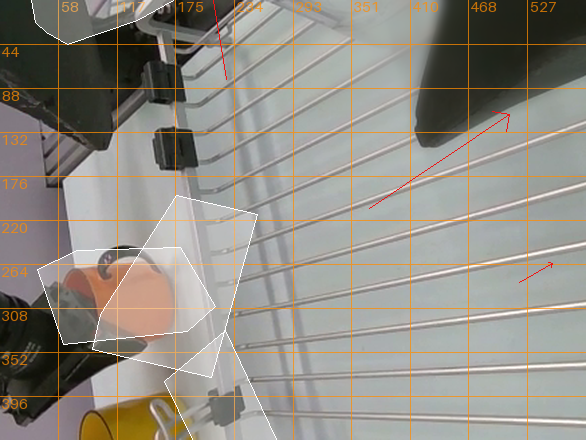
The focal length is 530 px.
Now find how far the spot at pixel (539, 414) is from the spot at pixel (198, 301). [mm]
306 millimeters

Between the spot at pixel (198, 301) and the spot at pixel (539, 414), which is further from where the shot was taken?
the spot at pixel (198, 301)

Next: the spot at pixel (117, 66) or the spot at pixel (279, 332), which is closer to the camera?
the spot at pixel (279, 332)

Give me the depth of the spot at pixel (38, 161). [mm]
773 millimeters

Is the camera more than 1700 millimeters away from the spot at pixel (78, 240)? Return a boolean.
false

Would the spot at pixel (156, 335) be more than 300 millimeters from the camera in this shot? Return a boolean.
true

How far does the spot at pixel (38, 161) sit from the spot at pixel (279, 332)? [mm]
547 millimeters

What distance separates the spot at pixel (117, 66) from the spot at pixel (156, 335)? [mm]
280 millimeters

